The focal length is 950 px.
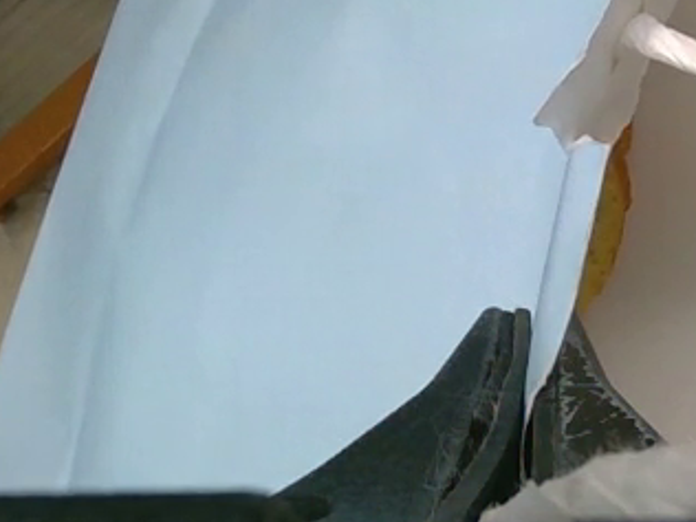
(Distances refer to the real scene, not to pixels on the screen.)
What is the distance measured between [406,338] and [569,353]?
0.08 meters

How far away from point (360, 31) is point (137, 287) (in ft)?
0.28

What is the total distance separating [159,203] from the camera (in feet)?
0.85

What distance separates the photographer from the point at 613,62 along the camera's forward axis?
0.12m

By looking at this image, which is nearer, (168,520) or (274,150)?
(168,520)

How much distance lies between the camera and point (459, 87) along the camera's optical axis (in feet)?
0.67

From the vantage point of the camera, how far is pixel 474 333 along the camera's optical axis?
0.13 metres

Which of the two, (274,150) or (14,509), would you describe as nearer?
(14,509)

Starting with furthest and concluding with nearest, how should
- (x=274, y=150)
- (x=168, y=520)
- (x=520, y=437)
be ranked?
(x=274, y=150)
(x=520, y=437)
(x=168, y=520)

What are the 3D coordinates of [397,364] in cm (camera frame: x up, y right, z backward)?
(-2.0, 1.0, -19.1)

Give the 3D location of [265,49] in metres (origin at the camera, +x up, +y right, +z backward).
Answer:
(0.054, -0.020, -0.250)

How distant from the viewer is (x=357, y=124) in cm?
22.0

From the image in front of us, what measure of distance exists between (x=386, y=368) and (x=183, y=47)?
124 mm

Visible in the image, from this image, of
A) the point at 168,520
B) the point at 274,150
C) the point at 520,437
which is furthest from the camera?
the point at 274,150

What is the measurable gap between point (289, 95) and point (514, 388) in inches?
5.78

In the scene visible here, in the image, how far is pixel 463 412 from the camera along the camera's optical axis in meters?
0.10

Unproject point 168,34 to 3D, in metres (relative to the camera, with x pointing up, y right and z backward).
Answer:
(0.064, -0.048, -0.279)

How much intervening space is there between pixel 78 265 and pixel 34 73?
0.667ft

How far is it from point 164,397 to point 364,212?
65 mm

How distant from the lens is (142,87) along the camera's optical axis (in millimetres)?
280

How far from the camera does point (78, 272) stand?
0.910 feet

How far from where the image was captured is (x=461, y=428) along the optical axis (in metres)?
0.10
